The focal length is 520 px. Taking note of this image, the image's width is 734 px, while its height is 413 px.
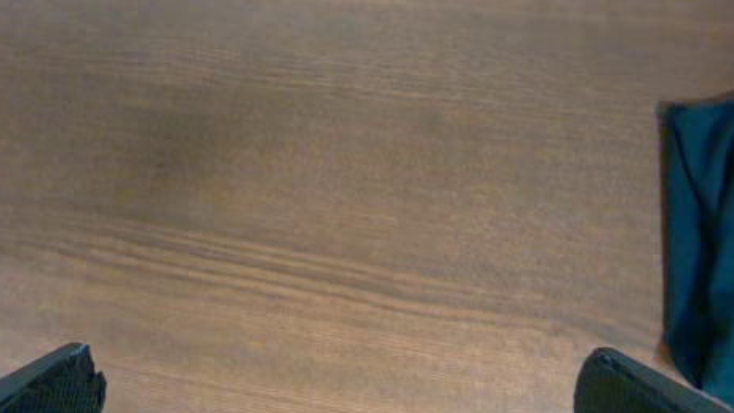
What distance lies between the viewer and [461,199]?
1.327 feet

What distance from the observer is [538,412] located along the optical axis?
35.1 cm

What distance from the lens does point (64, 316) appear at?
37.3 centimetres

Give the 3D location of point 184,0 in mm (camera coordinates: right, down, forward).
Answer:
(-175, -197, 478)

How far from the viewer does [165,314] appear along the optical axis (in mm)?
373

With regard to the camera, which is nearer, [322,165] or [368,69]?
[322,165]

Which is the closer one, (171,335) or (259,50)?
(171,335)

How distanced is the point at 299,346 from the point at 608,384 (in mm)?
297

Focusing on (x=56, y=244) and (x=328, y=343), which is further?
(x=56, y=244)

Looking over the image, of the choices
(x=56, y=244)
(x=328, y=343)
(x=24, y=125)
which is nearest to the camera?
(x=328, y=343)

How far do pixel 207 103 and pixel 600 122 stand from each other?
12.89 inches

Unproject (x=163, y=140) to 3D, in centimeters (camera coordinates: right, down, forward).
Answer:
(-17.1, -5.6, 42.4)

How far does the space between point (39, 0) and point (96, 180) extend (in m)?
0.22

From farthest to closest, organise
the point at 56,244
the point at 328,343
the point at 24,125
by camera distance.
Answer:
the point at 24,125
the point at 56,244
the point at 328,343

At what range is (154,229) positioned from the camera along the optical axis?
0.40 meters

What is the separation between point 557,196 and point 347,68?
202 mm

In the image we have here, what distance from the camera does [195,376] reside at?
1.176ft

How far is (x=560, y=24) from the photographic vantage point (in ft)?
1.52

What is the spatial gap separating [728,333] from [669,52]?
24.1 centimetres

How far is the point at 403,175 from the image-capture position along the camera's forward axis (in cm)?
41.1

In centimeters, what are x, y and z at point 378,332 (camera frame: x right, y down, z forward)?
(0.7, 8.7, 36.9)

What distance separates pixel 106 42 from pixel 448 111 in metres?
0.32

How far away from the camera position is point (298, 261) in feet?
1.27
